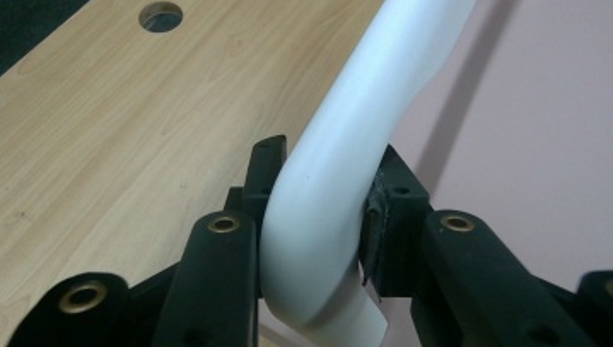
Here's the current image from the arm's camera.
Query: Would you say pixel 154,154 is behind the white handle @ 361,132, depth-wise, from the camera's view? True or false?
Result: true
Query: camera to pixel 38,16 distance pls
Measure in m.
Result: The camera is 1.247 metres from pixel 38,16.
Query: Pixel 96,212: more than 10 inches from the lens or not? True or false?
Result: true
